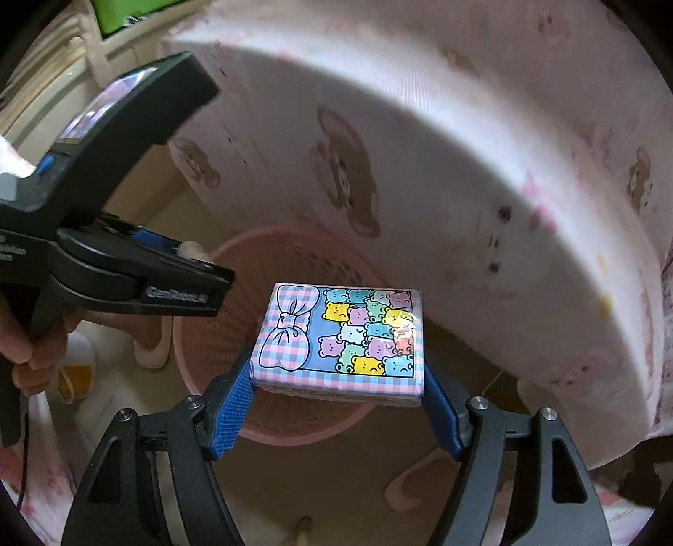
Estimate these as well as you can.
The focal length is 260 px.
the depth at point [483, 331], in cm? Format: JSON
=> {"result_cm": 15.6}
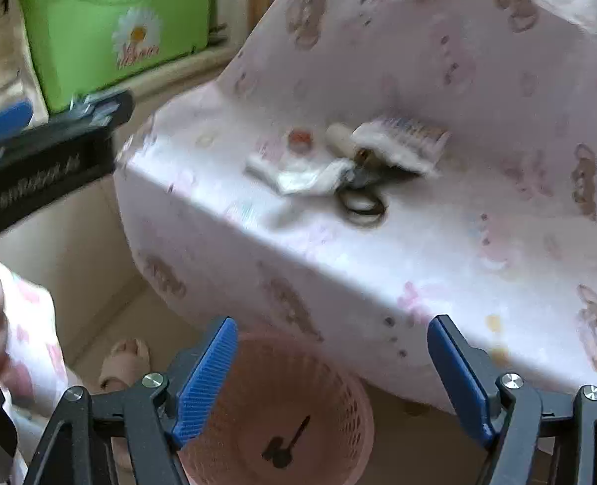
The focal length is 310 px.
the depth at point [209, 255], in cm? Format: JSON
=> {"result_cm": 27.0}
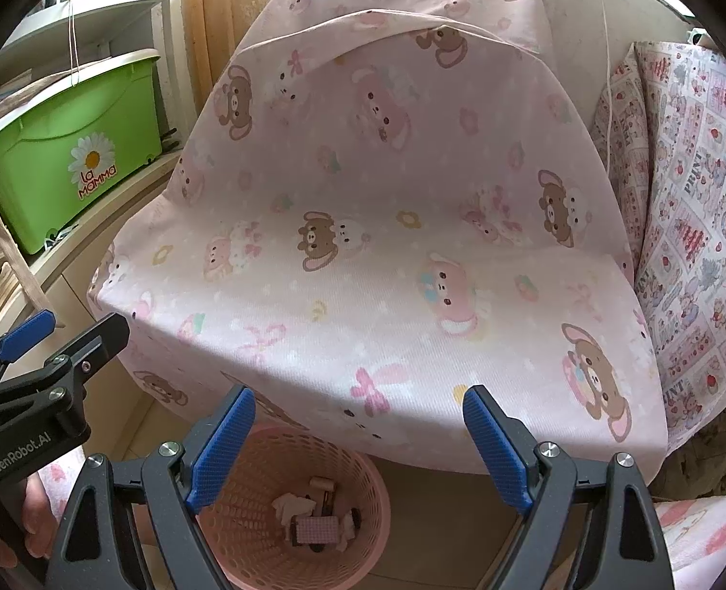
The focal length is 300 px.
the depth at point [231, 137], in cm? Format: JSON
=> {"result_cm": 30.5}
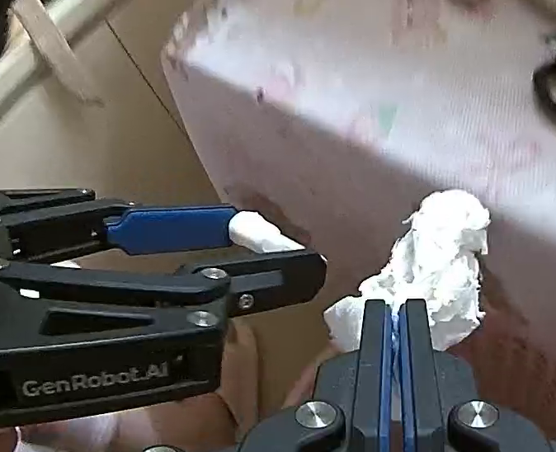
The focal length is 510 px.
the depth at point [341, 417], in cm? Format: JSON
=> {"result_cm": 8.2}
